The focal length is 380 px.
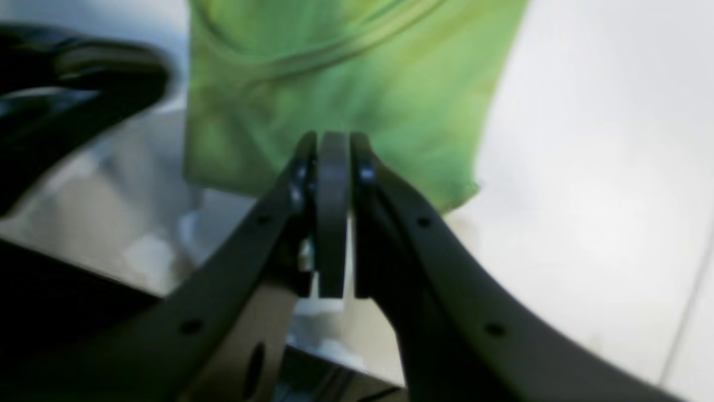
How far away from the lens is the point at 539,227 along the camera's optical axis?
187mm

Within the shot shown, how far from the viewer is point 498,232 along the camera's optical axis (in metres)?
0.19

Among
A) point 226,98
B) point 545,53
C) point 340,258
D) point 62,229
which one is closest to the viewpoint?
point 340,258

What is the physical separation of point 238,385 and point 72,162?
0.30 meters

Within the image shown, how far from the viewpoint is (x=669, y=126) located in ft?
0.54

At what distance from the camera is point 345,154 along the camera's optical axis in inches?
3.94

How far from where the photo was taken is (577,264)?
18.4 cm

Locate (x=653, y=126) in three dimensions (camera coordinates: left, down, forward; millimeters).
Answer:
(-128, -32, 166)

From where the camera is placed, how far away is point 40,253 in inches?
12.02

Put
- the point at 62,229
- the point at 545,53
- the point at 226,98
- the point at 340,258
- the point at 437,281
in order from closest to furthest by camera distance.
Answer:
the point at 437,281 < the point at 340,258 < the point at 545,53 < the point at 226,98 < the point at 62,229

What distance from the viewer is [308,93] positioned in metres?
0.21

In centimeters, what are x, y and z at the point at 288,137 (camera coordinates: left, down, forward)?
(4.0, -3.8, 21.9)

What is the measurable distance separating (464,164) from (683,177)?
0.09 m

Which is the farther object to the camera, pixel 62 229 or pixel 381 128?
pixel 62 229

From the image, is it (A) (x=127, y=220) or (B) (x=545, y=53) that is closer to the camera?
(B) (x=545, y=53)

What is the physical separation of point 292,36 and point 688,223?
0.21 meters

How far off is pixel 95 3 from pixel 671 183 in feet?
1.14

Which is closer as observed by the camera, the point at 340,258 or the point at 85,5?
the point at 340,258

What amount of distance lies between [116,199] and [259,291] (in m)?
0.26

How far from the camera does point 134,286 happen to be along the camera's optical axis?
0.28 meters

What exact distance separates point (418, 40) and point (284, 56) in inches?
2.95

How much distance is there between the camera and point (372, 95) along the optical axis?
0.20m

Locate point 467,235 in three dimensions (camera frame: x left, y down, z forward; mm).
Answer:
(-57, 18, 198)
